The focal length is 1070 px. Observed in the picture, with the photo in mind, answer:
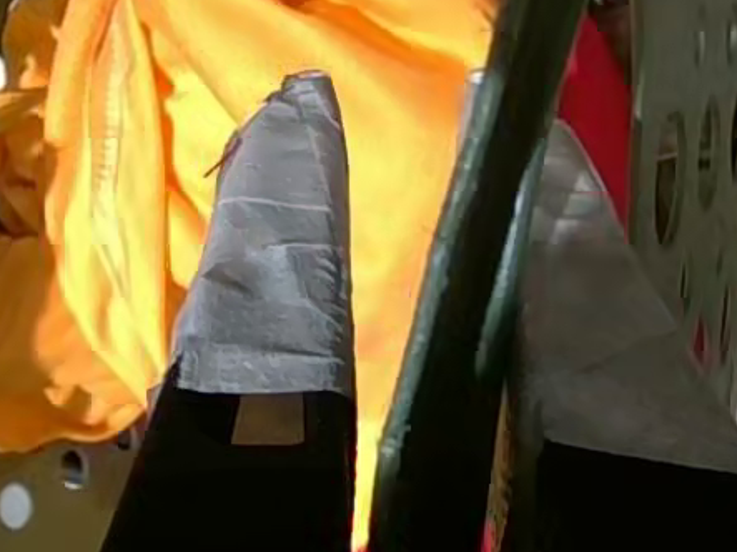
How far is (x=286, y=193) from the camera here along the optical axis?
0.109 meters

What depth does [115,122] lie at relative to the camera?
0.250 meters

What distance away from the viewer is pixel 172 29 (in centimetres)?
23.6

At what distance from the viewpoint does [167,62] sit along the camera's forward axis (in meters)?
0.241
